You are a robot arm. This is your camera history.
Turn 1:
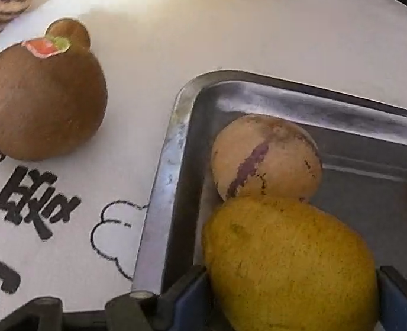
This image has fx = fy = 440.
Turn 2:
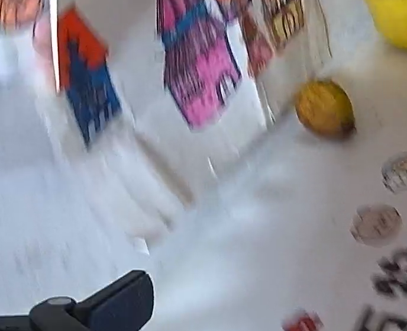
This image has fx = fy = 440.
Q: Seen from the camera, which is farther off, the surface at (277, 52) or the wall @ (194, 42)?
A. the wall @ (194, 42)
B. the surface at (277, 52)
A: B
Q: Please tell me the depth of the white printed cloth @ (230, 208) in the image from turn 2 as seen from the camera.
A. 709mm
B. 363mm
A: B
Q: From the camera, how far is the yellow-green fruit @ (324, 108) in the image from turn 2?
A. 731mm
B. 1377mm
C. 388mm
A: C
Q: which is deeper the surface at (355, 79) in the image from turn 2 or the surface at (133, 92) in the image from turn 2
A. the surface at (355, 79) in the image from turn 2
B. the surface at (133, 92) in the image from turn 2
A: A
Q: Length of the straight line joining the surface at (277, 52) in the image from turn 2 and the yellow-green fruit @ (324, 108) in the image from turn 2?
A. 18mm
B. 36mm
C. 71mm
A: C
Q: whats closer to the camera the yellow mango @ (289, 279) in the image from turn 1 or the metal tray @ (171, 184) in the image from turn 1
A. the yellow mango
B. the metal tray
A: A
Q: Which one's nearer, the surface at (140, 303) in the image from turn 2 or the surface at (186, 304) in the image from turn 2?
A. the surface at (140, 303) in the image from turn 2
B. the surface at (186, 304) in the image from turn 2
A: A
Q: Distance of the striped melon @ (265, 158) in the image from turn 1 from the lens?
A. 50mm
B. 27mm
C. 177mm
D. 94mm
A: C
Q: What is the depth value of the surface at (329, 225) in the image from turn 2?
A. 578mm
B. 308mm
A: B
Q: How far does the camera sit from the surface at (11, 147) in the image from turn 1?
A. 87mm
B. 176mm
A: B
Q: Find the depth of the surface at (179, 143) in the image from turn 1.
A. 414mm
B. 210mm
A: B
